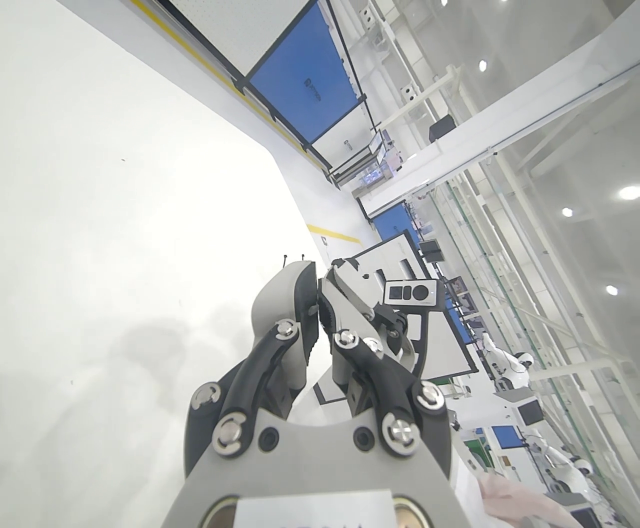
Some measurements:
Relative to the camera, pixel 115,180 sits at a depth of 0.237 m.
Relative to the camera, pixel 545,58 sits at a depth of 2.640 m.
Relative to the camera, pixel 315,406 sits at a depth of 1.236 m.
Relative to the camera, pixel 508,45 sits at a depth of 3.021 m.
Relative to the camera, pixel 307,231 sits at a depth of 0.612 m.
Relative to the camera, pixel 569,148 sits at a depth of 3.001 m.
